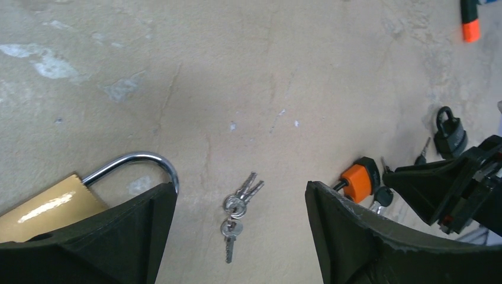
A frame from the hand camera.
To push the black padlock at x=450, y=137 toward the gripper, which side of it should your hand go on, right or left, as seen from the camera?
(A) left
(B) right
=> B
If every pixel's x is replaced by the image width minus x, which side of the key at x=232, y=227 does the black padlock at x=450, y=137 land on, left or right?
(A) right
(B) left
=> B
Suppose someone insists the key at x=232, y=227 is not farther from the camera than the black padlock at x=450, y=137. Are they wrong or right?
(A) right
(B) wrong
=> A
